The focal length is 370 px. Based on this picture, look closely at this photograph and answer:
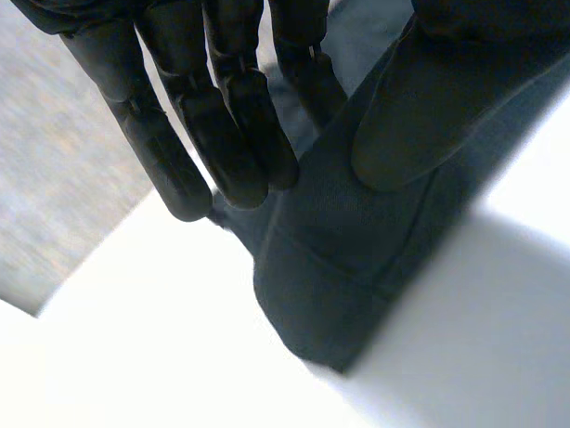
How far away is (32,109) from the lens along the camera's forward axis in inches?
20.80

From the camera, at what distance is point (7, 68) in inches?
19.88

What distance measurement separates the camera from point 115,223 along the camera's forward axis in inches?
24.23

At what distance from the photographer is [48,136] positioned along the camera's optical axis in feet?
1.790

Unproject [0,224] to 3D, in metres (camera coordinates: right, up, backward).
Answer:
(-0.438, -0.016, -0.555)

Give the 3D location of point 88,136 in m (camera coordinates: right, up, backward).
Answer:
(-0.307, 0.122, -0.565)

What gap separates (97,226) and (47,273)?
11.2cm

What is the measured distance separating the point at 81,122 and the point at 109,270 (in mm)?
249

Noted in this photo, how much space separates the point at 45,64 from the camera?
0.519m

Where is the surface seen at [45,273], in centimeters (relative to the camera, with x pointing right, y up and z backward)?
(-39.6, -9.9, -59.8)

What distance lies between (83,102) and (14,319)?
351 millimetres

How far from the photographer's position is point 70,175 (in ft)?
1.873

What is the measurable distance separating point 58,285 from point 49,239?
8.2cm

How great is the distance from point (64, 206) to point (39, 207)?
0.114 ft

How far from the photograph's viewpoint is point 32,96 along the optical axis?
524 mm

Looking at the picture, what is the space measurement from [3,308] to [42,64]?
14.73 inches

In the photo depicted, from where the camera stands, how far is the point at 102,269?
49.0 cm

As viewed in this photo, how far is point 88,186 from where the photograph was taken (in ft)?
1.918
